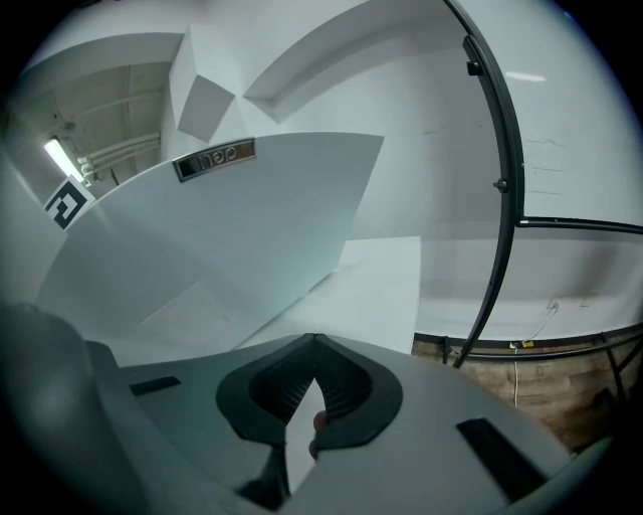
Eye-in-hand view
Ranking the spot at 411,164 and the spot at 383,225 by depth, the farther comes out as the spot at 383,225.
From where the picture was taken, the spot at 210,138 is about 0.618 m away.
The camera's distance to the spot at 432,232 comes out to 0.496 m.
